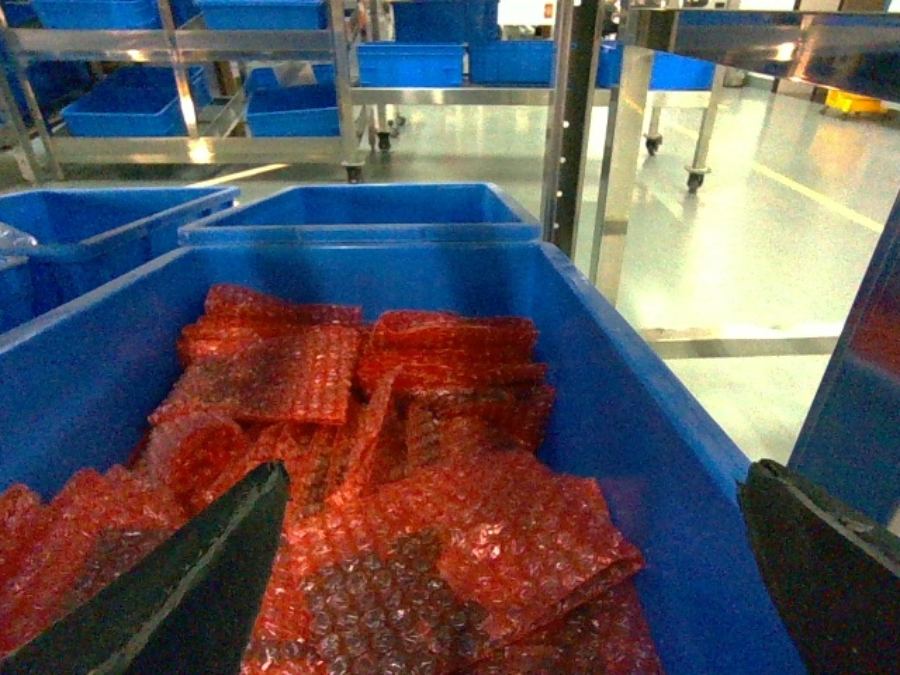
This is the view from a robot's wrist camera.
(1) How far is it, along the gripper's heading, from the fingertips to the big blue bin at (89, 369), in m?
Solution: Something like 0.219m.
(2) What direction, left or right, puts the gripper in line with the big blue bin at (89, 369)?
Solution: Left!
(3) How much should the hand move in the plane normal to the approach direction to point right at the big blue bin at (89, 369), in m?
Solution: It's 0.246m left and 0.118m down.
